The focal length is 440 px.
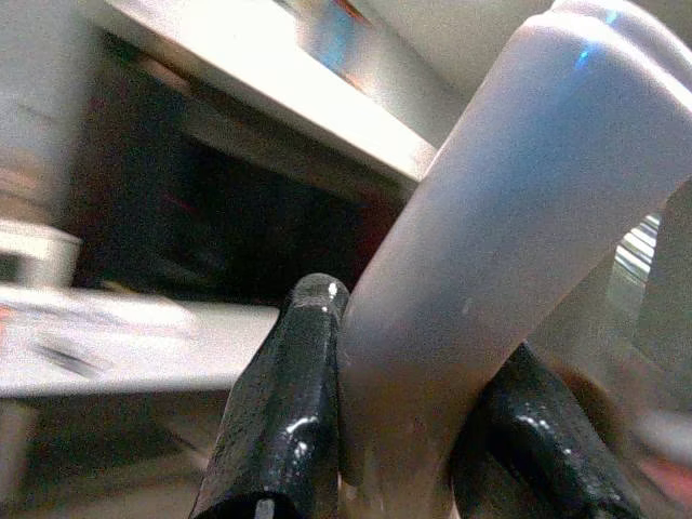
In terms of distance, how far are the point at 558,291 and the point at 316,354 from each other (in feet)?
0.110

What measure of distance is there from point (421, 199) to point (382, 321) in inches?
0.69

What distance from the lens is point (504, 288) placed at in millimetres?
56

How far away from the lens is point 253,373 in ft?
0.199

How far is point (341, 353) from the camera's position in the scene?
64 millimetres

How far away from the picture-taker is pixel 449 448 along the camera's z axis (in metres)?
0.066

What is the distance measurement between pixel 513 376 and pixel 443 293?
0.65 inches

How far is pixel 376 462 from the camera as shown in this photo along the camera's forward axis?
0.067 meters

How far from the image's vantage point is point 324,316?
0.069m

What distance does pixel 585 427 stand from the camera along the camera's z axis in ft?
0.181

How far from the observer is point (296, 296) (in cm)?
7.5

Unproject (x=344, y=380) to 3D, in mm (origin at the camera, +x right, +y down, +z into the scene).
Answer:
(0, 18, 63)

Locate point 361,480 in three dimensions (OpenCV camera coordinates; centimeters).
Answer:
(0.3, 3.6, 6.8)

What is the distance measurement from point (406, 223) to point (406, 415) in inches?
1.10

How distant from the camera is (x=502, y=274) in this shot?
5.5 centimetres

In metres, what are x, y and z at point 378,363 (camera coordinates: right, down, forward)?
(0.005, 0.015, 0.060)

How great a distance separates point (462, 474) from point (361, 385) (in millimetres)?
21
